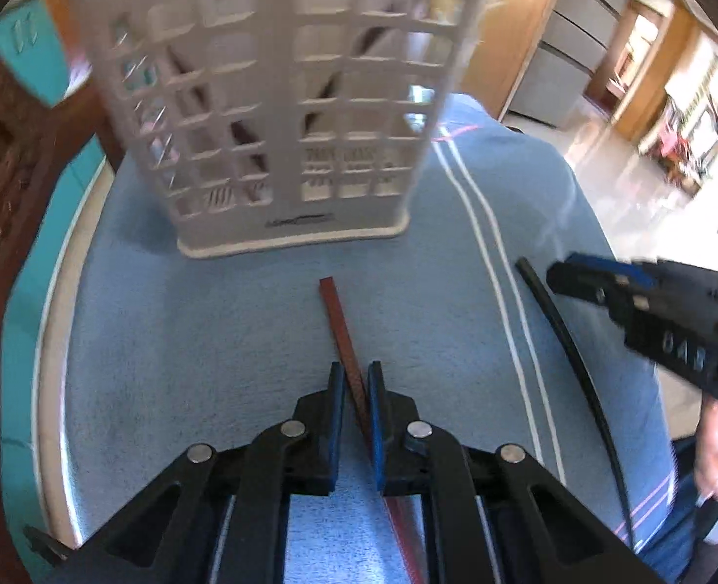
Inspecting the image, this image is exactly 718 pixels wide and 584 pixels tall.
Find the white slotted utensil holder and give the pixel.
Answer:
(289, 128)

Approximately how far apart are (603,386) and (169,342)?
257 mm

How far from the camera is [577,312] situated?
0.16 meters

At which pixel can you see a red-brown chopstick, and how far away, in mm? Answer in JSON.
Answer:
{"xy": [336, 315], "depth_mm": 139}

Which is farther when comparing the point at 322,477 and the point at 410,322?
the point at 410,322

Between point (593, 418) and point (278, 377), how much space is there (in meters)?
0.18

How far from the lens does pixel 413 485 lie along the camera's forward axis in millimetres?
64

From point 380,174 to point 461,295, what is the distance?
7.9 centimetres

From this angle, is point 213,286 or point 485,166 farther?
point 485,166

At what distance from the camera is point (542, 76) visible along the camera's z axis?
41.64 inches

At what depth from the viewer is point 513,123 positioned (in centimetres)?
127.4

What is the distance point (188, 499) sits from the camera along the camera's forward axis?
47mm

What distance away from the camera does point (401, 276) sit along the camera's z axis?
0.532ft

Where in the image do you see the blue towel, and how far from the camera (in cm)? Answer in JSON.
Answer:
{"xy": [196, 349], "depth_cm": 12.8}

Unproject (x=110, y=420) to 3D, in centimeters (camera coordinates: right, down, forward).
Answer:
(-12.0, 6.1, 9.8)

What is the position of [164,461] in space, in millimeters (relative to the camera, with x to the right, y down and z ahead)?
(-88, 76, 99)

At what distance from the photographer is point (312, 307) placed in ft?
0.48

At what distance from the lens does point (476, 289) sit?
163mm

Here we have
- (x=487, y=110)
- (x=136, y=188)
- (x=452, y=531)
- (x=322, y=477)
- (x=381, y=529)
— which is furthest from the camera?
(x=487, y=110)
